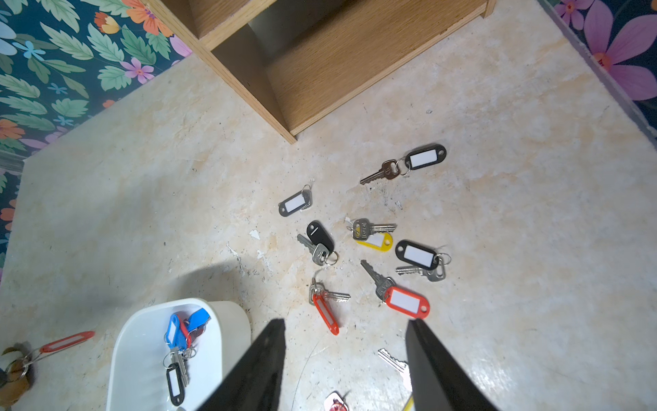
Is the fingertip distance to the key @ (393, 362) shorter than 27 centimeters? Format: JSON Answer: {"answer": true}
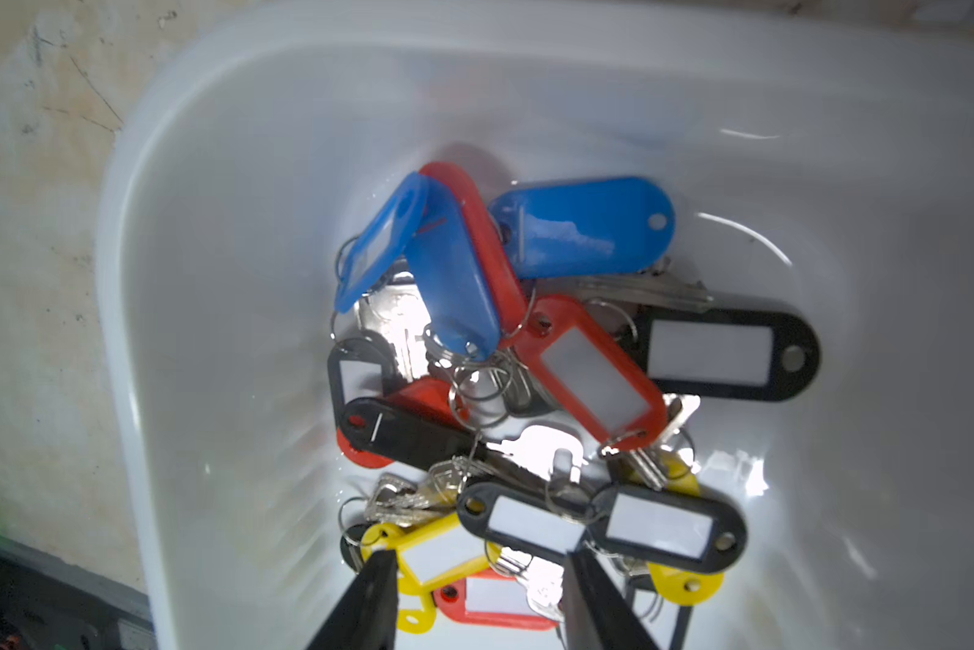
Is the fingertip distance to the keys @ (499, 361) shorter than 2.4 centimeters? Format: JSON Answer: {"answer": false}
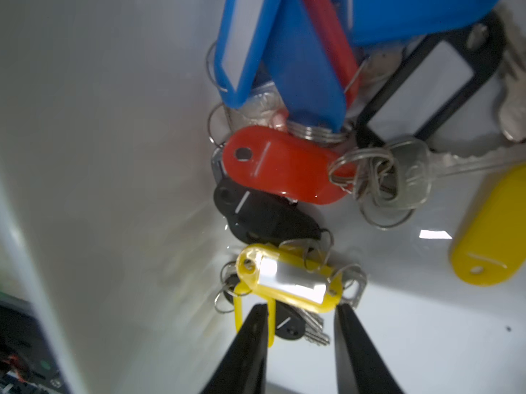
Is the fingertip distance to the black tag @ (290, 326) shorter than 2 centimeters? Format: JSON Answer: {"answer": false}
